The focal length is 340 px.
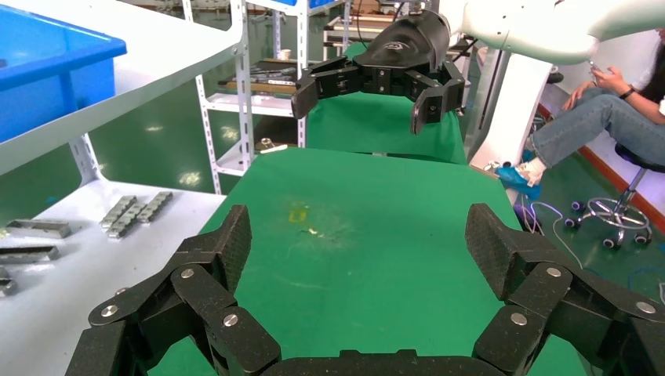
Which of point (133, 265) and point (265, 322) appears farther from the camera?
point (133, 265)

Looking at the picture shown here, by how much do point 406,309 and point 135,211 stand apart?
0.675 metres

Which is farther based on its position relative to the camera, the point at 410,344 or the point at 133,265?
the point at 133,265

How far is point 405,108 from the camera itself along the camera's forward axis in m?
1.427

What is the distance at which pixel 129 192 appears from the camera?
0.890 meters

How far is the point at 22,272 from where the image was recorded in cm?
64.5

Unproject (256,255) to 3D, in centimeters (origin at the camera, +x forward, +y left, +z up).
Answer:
(57.4, 13.0, -10.7)

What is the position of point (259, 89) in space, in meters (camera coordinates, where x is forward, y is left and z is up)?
(1.626, 0.354, 0.490)

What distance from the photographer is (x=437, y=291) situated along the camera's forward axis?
1.749ft

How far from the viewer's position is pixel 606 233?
80.82 inches

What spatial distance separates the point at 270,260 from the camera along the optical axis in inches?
22.30

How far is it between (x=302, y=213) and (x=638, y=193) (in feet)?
8.475

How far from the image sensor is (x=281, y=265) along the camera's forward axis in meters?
0.561

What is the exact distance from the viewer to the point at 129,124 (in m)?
2.815

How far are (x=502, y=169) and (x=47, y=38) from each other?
2.106m

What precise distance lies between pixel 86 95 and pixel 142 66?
0.567 feet

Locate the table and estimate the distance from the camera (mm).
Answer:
[376,235], 639 mm
